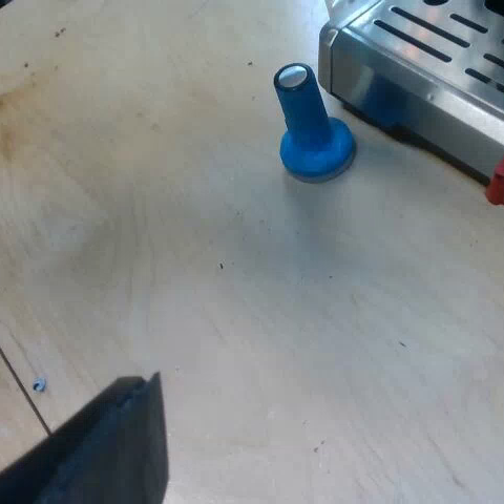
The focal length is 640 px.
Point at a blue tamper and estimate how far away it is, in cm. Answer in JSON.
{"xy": [316, 144], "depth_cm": 41.6}
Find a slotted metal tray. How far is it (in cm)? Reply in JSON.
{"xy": [452, 72], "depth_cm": 37.7}
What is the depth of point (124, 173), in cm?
47.5
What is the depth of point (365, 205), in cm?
41.0
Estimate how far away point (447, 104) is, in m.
0.37
